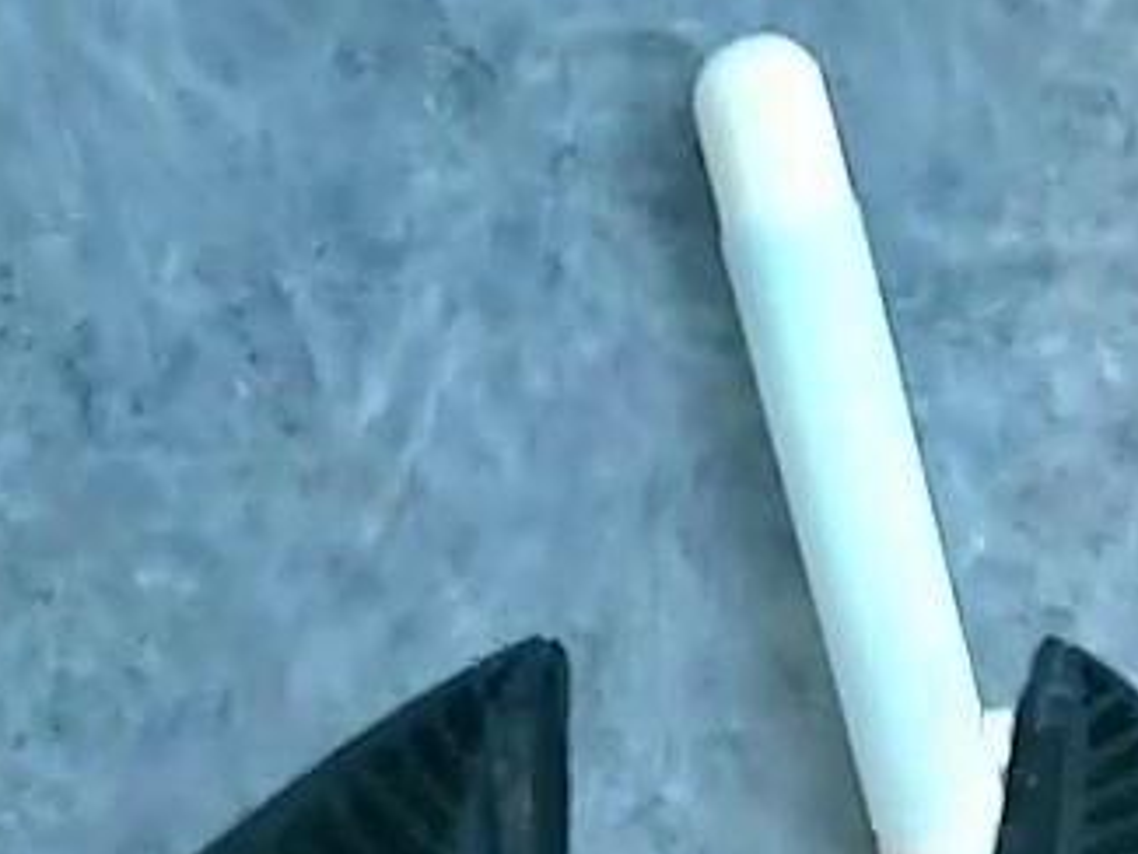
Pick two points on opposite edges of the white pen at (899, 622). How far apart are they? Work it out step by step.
Real size: about 1.2 cm
Edges: (825, 642), (957, 607)
Size in the image = sqrt((957 - 825)^2 + (642 - 607)^2) = 137 px
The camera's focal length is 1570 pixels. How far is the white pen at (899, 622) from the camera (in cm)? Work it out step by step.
Depth = focal length * real size / size in the image = 1570 * 1.2 / 137 = 13.8 cm
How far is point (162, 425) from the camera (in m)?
0.139
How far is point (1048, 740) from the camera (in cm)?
11.3
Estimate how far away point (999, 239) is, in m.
0.136
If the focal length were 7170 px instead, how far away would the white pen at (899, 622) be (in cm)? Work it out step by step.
Depth = focal length * real size / size in the image = 7170 * 1.2 / 137 = 62.8 cm
